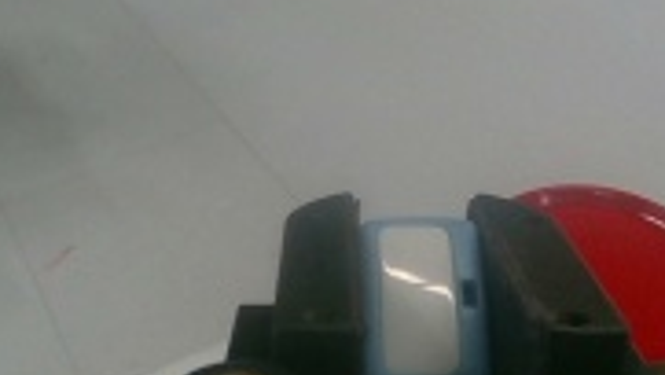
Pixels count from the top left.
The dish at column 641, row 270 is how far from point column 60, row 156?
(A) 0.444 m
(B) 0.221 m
B

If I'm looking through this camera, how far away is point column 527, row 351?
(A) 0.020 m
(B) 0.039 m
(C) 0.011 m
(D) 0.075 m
D

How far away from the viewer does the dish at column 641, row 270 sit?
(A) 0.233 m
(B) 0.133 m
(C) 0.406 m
A

